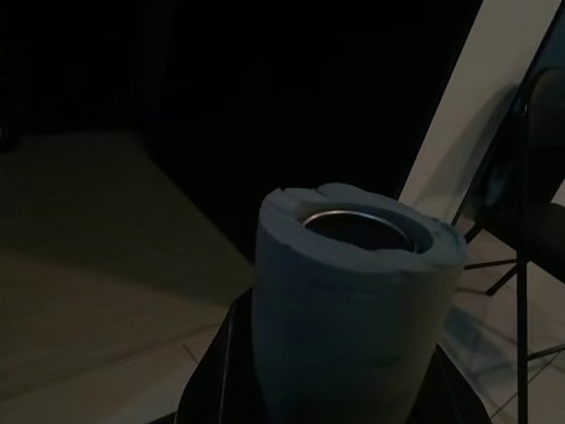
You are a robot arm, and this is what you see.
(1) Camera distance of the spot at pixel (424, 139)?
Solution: Around 92.6cm.
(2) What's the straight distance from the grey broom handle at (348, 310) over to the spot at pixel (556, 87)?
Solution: About 114.8cm apart.
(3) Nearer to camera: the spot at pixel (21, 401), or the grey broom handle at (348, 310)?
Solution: Pretty sure it's the grey broom handle at (348, 310).
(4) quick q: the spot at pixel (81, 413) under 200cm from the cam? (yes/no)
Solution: yes
